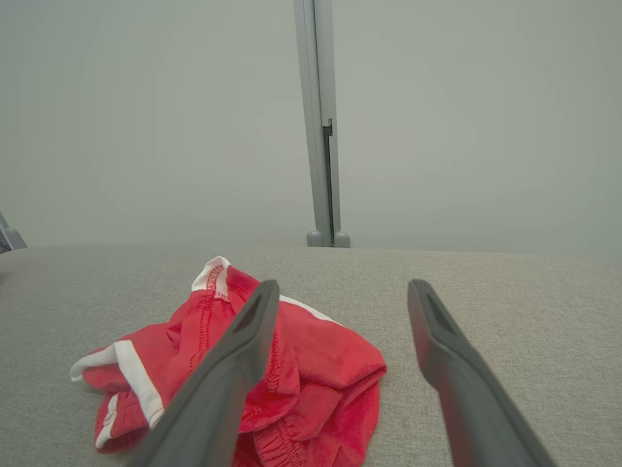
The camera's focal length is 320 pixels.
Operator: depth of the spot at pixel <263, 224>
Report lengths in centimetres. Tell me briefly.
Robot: From the lens, the spot at pixel <263, 224> is about 84.2 cm away.
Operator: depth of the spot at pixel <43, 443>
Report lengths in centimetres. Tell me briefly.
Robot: From the lens, the spot at pixel <43, 443> is about 23.3 cm away.
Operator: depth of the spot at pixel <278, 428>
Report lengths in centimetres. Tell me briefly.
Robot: From the lens, the spot at pixel <278, 428> is about 16.7 cm away.
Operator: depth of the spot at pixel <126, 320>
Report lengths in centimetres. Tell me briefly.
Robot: From the lens, the spot at pixel <126, 320> is about 34.9 cm away.
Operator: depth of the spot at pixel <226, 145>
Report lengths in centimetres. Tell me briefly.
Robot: From the lens, the spot at pixel <226, 145> is about 77.0 cm away.
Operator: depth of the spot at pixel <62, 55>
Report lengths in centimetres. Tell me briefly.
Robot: From the lens, the spot at pixel <62, 55> is about 75.5 cm away.
